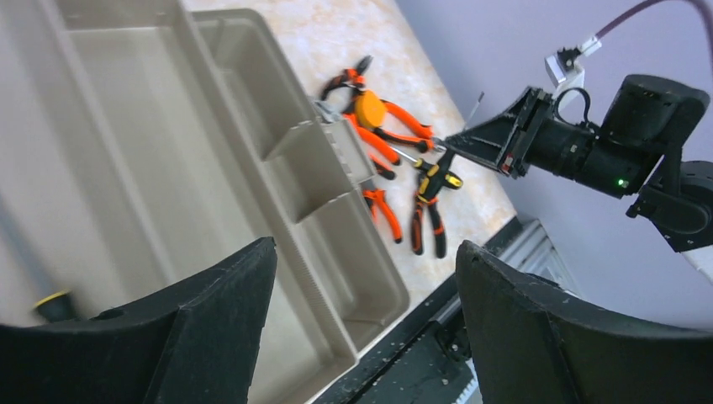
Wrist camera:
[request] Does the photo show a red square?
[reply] No.
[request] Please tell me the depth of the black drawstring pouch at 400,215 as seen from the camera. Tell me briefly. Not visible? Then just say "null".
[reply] null
